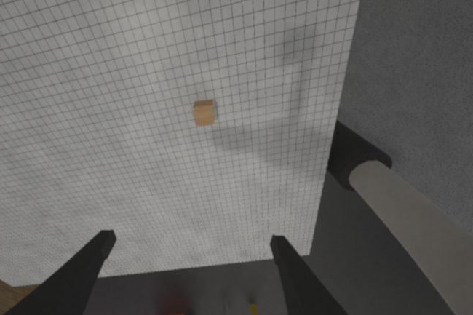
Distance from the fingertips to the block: 8.5 in.
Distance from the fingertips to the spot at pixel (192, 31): 10.5 in.
